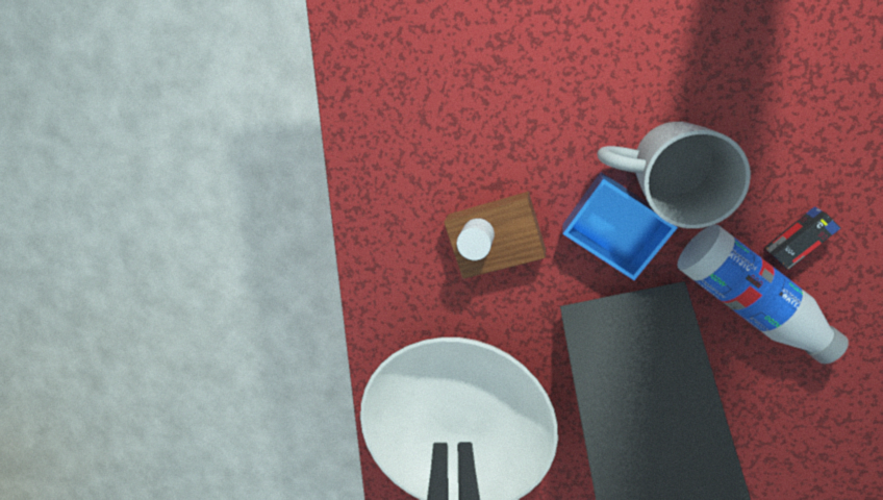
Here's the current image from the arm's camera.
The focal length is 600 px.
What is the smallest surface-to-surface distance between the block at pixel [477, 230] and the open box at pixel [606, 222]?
2.1 cm
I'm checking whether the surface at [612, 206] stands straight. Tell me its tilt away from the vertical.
90 deg
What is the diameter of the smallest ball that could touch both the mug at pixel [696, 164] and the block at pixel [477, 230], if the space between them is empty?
6.9 cm
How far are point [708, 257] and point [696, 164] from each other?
8.1 cm
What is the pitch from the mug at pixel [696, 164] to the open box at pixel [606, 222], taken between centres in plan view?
7.0 cm
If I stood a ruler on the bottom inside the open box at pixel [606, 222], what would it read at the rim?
3.0 cm
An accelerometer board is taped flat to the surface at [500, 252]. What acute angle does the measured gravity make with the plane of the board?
90 deg
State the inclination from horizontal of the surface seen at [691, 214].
89 deg
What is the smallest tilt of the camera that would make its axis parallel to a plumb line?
21 deg
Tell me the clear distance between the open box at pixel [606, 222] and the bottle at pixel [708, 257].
2.5 cm
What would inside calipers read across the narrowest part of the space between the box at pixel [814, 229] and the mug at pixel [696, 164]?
7.6 cm
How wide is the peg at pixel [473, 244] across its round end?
2.8 cm
